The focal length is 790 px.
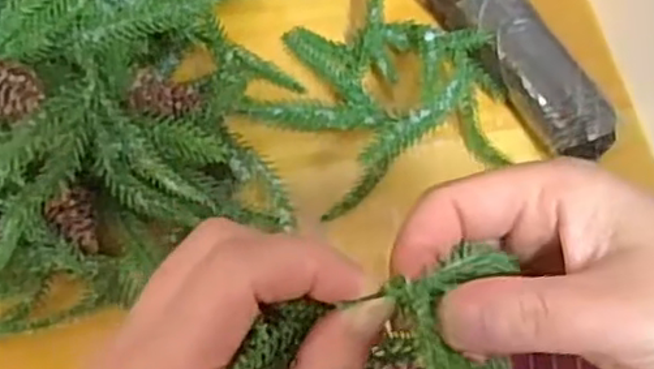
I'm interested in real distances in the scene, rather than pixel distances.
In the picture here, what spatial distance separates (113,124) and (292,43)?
11.4cm

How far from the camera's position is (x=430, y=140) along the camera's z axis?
37.4cm

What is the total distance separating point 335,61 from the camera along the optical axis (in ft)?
1.26

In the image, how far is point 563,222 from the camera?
22.0 cm

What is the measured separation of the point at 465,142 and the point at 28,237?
200mm

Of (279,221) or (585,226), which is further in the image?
(279,221)

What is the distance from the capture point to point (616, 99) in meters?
0.39

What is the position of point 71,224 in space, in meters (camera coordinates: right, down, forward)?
(-0.107, 0.017, 0.332)

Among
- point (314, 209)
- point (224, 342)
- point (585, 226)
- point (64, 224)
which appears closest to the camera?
point (224, 342)

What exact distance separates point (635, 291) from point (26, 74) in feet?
0.73

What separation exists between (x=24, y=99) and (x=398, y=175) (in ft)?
0.56

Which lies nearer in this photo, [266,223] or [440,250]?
[440,250]

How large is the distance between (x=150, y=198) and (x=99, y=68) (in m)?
0.06

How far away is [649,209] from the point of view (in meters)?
0.21

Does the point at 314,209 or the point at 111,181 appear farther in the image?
the point at 314,209

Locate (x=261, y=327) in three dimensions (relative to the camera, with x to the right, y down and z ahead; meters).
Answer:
(-0.016, 0.034, 0.187)

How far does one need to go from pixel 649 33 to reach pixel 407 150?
12.2cm

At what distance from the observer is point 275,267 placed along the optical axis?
18.1cm

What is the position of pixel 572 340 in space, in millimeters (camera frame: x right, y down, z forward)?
(62, 39, 200)

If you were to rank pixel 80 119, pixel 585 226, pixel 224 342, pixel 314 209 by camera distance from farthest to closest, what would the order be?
1. pixel 314 209
2. pixel 80 119
3. pixel 585 226
4. pixel 224 342

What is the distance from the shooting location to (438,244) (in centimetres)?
22.0

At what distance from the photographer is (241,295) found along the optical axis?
0.18m

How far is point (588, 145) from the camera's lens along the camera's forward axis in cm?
36.7
